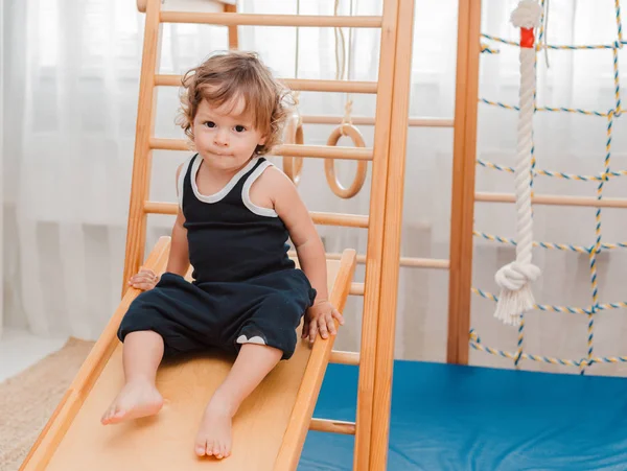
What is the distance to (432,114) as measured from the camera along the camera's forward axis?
198cm

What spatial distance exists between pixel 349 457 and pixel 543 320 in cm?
73

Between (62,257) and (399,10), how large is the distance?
138 centimetres

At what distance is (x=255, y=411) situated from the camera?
108 cm

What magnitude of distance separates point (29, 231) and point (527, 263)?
1.48 meters

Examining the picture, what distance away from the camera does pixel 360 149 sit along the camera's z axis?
1.34 metres

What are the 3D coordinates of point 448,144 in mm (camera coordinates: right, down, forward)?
(344, -231, 1998)

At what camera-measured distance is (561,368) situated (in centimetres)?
208

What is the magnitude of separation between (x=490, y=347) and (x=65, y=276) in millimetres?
1230

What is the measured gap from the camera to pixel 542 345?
205 centimetres

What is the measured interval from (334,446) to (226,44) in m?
1.08

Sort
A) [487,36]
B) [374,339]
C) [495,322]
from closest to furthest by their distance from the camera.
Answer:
[374,339], [487,36], [495,322]

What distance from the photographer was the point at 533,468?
1540 mm

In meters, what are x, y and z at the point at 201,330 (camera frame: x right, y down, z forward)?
(-0.16, 0.14, 1.15)

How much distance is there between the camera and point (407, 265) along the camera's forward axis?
1.89m

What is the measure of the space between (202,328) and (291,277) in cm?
15

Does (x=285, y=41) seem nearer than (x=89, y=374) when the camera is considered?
No

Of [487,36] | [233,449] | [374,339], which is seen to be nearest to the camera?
[233,449]

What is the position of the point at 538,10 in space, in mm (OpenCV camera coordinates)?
(419, -418, 1463)

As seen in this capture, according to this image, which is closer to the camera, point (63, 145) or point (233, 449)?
point (233, 449)

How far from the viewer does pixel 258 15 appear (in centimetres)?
141

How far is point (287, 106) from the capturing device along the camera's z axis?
1.23 m
